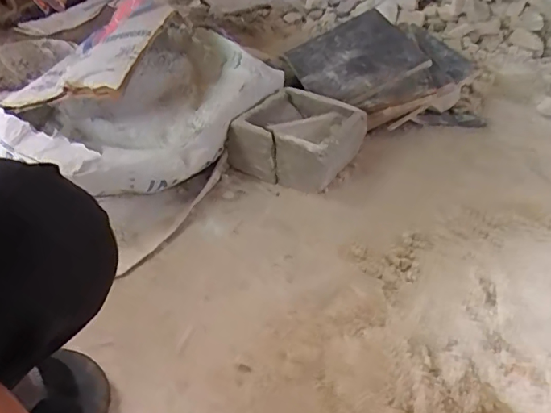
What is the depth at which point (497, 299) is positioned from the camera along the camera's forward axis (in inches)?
24.67

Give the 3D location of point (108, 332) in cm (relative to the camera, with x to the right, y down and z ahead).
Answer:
(-22.5, 17.0, 65.2)

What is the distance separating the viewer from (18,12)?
1.32 m

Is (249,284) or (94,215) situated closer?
(94,215)

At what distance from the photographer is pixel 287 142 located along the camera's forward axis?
32.82 inches

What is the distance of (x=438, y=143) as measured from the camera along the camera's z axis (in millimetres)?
1040

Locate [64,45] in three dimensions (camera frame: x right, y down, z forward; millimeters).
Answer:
(-506, -384, 1159)

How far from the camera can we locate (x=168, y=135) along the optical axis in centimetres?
87.2

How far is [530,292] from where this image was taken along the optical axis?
0.61 meters

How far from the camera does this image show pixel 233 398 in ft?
1.98

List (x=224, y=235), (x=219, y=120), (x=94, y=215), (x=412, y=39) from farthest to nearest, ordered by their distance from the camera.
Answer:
(x=412, y=39) > (x=219, y=120) > (x=224, y=235) > (x=94, y=215)

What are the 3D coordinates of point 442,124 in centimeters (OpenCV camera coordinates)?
(37.8, -18.5, 109.4)

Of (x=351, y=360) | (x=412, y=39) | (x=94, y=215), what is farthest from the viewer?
(x=412, y=39)

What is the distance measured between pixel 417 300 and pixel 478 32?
41.78 inches

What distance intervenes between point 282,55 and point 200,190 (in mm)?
466

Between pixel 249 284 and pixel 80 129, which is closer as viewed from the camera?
pixel 249 284

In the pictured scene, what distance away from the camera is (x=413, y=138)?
3.373 feet

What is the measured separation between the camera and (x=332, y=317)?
2.242ft

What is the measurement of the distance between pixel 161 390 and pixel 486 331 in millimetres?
414

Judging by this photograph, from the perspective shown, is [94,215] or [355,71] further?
[355,71]

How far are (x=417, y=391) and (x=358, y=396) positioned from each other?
7.3cm

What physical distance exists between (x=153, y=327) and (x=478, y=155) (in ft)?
2.41

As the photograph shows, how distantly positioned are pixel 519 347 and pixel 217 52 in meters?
0.76
